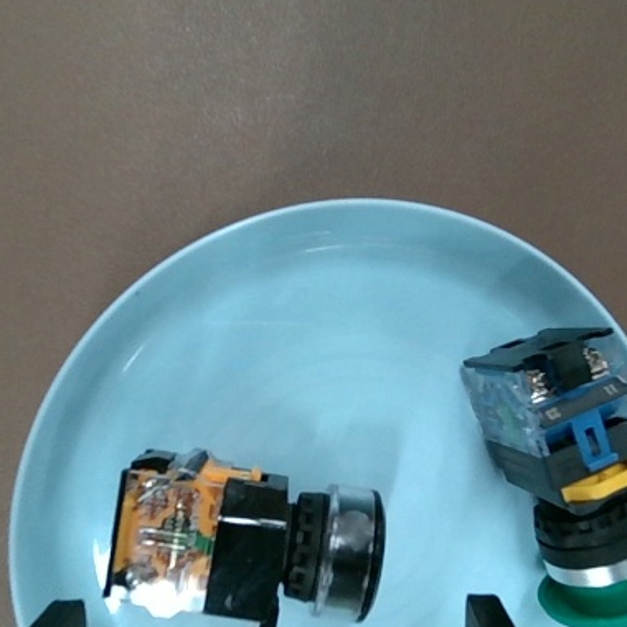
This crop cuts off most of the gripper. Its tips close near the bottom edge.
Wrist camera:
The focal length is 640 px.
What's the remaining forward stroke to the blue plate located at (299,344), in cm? 2.7 cm
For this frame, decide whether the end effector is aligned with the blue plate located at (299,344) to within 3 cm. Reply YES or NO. NO
